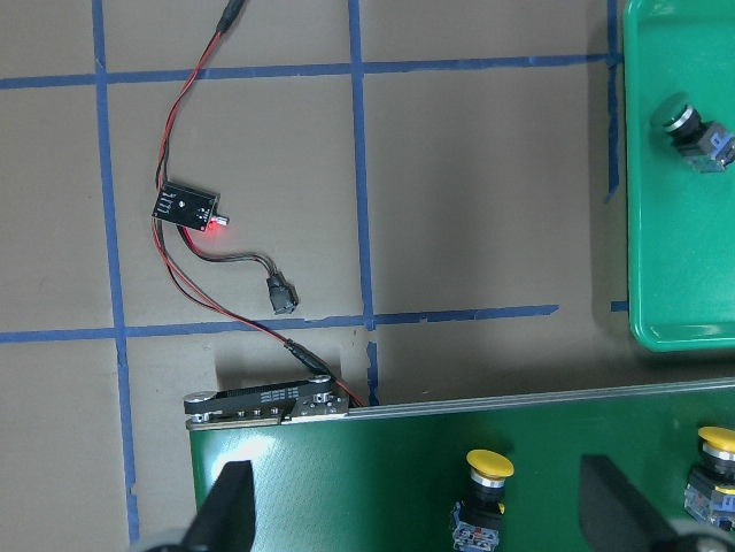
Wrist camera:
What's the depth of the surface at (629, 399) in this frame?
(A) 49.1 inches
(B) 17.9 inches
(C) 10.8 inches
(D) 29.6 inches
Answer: (B)
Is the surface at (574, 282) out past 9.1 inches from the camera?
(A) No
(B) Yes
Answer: (B)
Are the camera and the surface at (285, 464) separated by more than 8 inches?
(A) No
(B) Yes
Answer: (B)
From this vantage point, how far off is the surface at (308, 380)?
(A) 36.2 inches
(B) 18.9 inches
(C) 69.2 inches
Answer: (B)
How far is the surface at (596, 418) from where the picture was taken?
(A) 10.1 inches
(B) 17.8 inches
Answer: (B)
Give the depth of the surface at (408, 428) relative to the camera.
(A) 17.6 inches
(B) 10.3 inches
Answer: (A)
